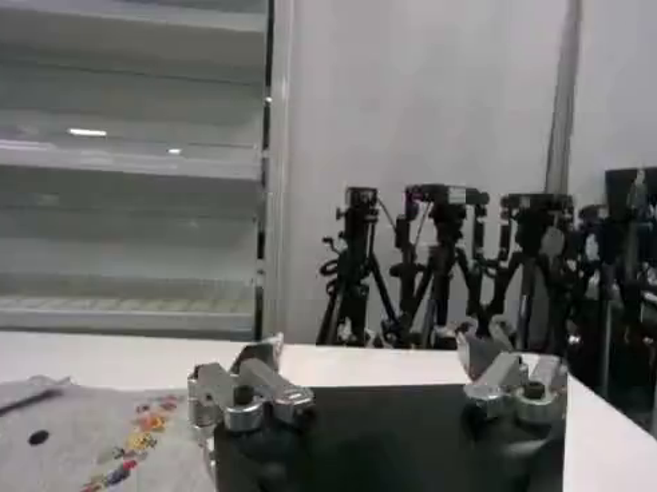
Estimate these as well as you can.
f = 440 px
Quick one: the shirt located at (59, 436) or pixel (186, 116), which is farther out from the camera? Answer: Pixel (186, 116)
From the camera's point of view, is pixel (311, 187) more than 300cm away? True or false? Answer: False
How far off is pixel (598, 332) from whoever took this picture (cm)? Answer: ~124.7cm
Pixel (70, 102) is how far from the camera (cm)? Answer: ~141.6cm
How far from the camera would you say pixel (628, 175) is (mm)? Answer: ~1611mm
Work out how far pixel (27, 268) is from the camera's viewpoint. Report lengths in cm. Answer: ~142.0cm
